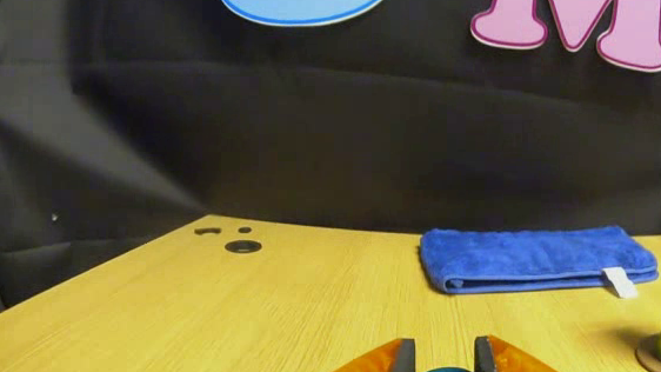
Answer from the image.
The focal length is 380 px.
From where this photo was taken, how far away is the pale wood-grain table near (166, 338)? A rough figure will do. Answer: 29 cm
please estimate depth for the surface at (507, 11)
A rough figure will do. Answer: 48 cm
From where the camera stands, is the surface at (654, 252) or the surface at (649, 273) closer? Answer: the surface at (649, 273)
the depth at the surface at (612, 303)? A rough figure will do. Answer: 33 cm
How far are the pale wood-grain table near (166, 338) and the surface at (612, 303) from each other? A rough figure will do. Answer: 46 cm
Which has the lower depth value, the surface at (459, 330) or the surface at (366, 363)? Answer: the surface at (366, 363)
